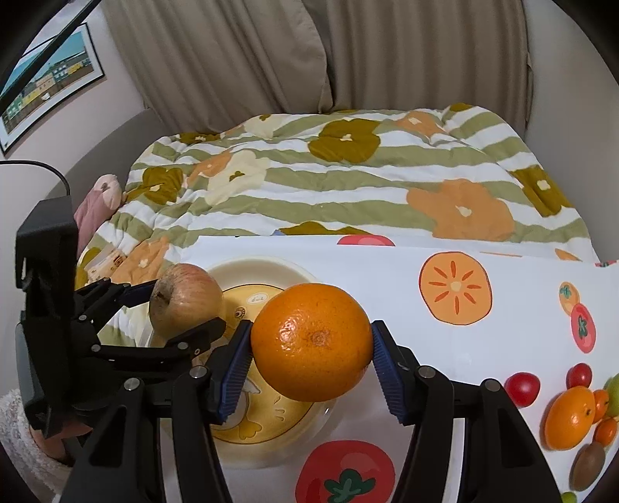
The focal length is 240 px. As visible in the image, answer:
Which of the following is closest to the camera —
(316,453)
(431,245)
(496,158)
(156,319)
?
(316,453)

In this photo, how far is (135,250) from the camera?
0.67m

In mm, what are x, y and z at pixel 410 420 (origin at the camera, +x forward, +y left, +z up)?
(59, -33, -51)

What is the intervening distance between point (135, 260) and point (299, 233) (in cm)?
56.7

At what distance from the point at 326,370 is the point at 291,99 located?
3.883ft

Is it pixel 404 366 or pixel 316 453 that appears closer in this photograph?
pixel 404 366

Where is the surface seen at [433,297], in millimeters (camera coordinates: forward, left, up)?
(203, -117, -31)

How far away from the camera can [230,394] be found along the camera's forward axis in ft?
0.23

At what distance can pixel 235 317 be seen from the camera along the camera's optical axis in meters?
0.23

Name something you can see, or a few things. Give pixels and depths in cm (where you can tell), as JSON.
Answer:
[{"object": "kiwi", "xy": [588, 464]}, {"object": "apple", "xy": [185, 302], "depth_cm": 16.8}]

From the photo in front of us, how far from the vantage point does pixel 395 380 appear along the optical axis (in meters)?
0.07

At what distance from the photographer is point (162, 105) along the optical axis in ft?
3.30

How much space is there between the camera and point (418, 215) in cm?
48.6

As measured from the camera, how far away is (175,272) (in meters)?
0.18

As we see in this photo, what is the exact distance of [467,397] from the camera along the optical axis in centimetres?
6.0

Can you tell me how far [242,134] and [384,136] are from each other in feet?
2.52

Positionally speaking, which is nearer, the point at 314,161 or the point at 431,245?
the point at 431,245

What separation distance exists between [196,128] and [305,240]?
138.3cm
